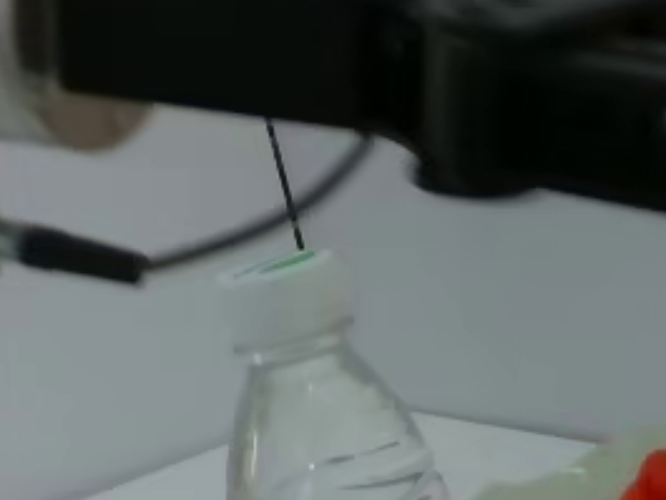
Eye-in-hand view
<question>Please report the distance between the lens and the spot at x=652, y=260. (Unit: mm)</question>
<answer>684</answer>
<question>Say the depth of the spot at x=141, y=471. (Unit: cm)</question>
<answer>92.4</answer>
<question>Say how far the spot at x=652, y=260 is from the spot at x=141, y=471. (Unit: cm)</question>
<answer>37.7</answer>
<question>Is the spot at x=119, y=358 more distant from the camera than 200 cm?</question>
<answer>No</answer>
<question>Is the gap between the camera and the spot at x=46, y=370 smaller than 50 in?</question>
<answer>Yes</answer>
